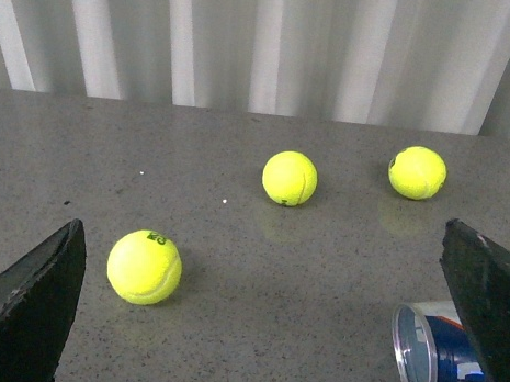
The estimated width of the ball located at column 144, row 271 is 6.5 cm.
